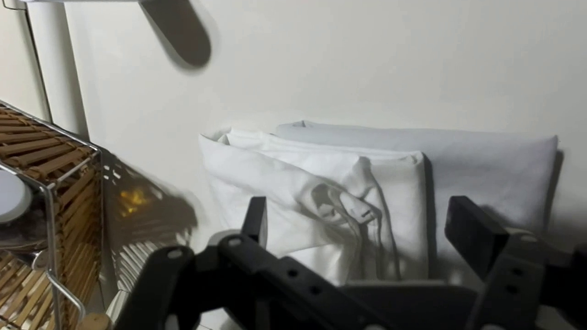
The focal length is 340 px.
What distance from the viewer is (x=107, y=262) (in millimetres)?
434

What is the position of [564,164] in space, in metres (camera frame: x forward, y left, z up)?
(0.199, -0.159, 0.002)

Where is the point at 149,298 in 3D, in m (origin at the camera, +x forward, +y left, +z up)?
(0.088, 0.038, -0.034)

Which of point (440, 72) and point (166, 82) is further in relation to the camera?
point (166, 82)

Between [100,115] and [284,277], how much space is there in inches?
12.08

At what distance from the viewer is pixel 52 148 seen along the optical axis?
11.44 inches

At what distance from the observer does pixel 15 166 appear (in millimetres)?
236

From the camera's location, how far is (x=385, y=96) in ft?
0.721

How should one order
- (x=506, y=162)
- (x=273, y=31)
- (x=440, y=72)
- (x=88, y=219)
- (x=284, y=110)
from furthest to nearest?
(x=88, y=219) → (x=284, y=110) → (x=273, y=31) → (x=440, y=72) → (x=506, y=162)

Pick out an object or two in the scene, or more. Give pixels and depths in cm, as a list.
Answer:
- folded pale-grey cloth [495, 161]: 17.6 cm
- white towel [275, 179]: 20.3 cm

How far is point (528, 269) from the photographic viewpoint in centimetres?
9.3

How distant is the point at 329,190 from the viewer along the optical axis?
0.186 meters

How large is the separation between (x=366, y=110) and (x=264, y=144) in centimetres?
7.4

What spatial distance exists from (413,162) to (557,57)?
0.096 metres

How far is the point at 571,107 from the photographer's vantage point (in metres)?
0.186

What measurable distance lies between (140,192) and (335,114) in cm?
22.9

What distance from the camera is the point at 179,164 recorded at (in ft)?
1.029

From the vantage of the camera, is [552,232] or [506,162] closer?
[506,162]
